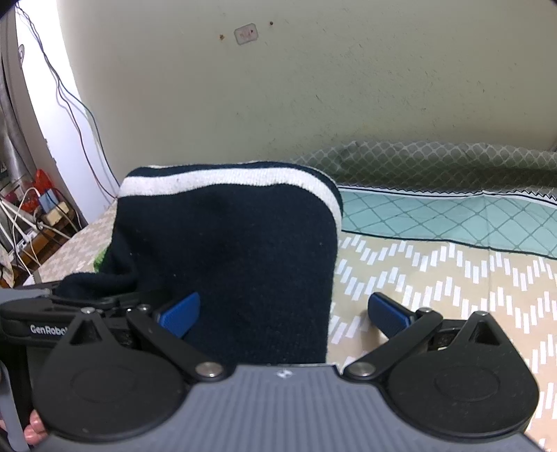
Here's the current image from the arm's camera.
Input: Say whether the spot at pixel 437,304 is located less than 20 centimetres from the camera that shot this.
Output: Yep
Input: How far off is the grey-green diamond-patterned roll located at 452,156 from whoever took this picture in cm?
Output: About 21.1 centimetres
Input: The spot at pixel 100,152 is how far from the camera in cm?
Output: About 54.4 centimetres
Input: Depth reading at the teal lattice strip located at 434,216 in cm?
Output: About 19.9 centimetres
Input: Tell me how far into the scene the spot at pixel 116,42 sits, measured from the camera. In cm, please.
Output: About 31.0 centimetres
Input: Need depth of the spot at pixel 486,324 from the camera. In cm, please.
Output: About 6.7 centimetres
Input: Guess how far the spot at pixel 181,61 is from the lens. In cm, please.
Output: About 30.1 centimetres
